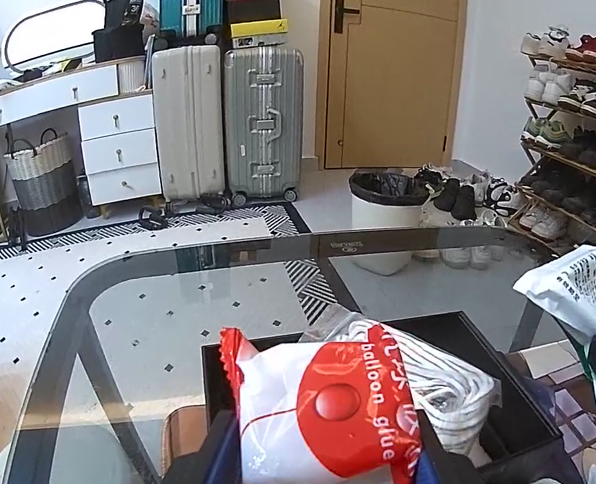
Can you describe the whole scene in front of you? You are looking across a glass table with a dark frame, where a printed packet is held up close in front of an open black tray containing a bundle of white cord. Behind the table is a tiled room with large suitcases, a white set of drawers and a woven basket on the left. A wooden door, a lined waste bin and a rack full of shoes are towards the right.
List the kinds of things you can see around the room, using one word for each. Suitcases, shoes, door, drawers, mirror, basket, bin, table, tray, rope, packet
what depth is the red-and-white packet at pixel column 325, row 411 at
Round it. Approximately 4 inches
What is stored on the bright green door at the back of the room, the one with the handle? The door at the back isn't green but a light brown wood colour, and nothing is stored on it.
